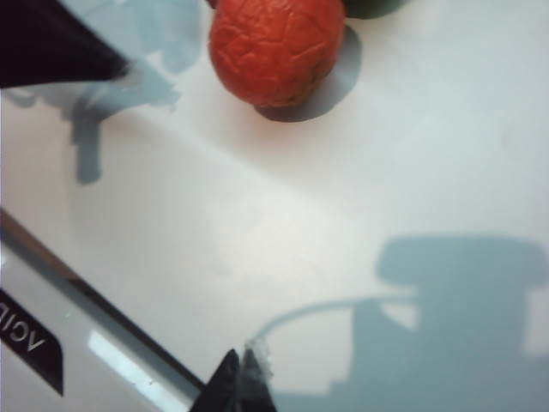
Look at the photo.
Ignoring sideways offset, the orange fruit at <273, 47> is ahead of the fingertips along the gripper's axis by 14.2 cm.
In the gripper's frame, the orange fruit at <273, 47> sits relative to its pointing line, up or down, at 4.7 cm up.
